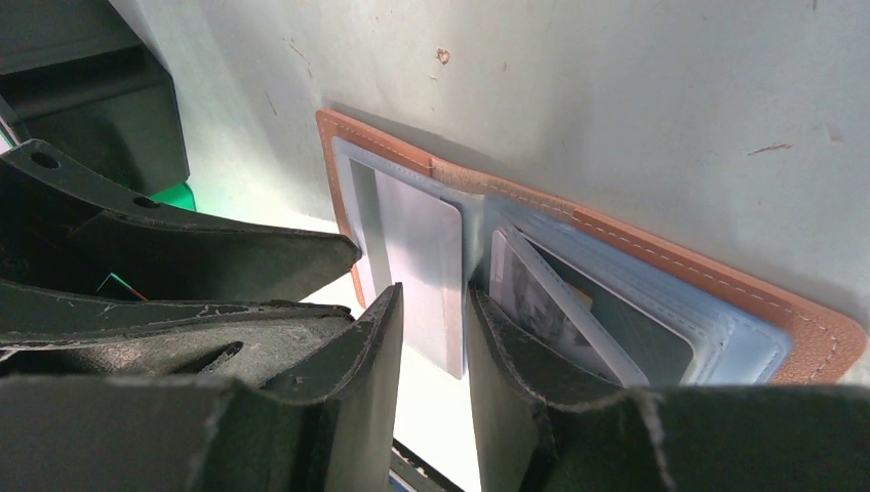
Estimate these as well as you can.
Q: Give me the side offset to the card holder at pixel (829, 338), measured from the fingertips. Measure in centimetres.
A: 7.5 cm to the right
